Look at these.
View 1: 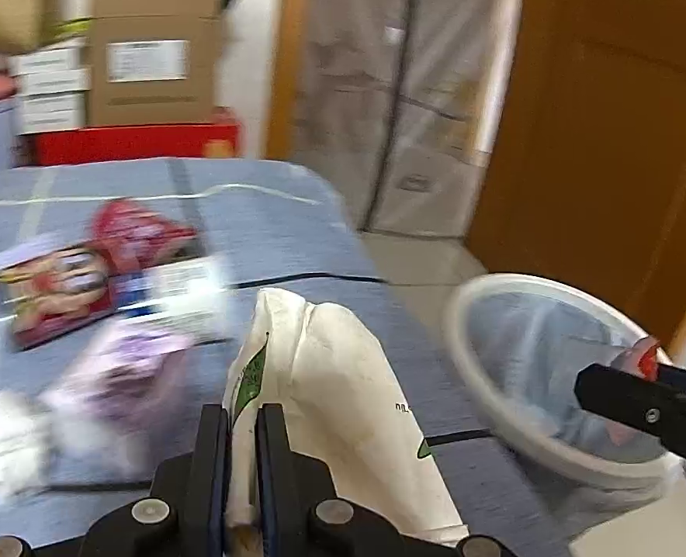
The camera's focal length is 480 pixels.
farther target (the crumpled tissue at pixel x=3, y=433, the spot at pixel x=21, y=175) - the spot at pixel x=21, y=175
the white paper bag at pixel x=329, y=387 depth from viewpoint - 13.6 cm
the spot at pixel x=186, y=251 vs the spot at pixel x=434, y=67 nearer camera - the spot at pixel x=186, y=251
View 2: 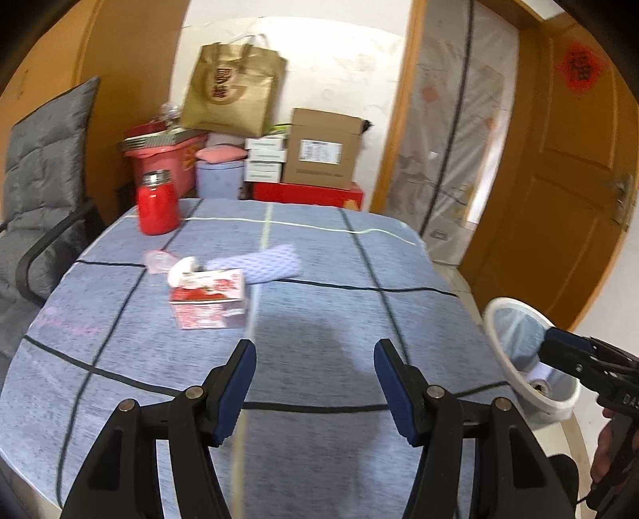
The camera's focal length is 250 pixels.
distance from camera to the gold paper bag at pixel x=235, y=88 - 53.9 cm
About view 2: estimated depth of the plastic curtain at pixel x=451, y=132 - 103.3 cm
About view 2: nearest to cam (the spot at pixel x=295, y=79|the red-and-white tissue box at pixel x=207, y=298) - the red-and-white tissue box at pixel x=207, y=298
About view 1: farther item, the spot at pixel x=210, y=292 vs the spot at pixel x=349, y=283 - the spot at pixel x=349, y=283
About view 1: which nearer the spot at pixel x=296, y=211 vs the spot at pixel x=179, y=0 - the spot at pixel x=296, y=211
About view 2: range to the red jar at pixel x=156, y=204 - 32.8 cm
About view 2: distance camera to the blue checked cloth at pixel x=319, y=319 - 25.9 cm
